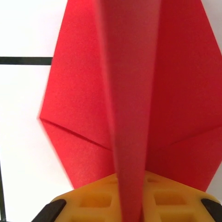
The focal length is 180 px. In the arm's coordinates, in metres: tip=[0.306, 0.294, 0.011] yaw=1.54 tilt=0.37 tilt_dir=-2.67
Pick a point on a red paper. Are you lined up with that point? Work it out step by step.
Red paper: pixel (188, 107)
Where the gripper would land: (132, 180)
Offset right in the image ≈ 0.026 m
Offset up in the image ≈ 0.038 m
Image right, in the arm's axes = (cos(yaw), sin(yaw)) = (cos(1.54), sin(1.54)) = (0.031, 1.000)
Image up, in the arm's axes = (-sin(yaw), cos(yaw)) = (-1.000, 0.031)
Move = offset right × image right + offset up × image up = 0.026 × (0.031, 1.000) + 0.038 × (-1.000, 0.031) = (-0.037, 0.027) m
New position = tip + move = (0.306, 0.294) + (-0.037, 0.027) = (0.269, 0.321) m
Length of the move = √((-0.037)² + 0.027²) = 0.046 m
Lined up (within 0.02 m)? 0.046 ≥ 0.02, so no
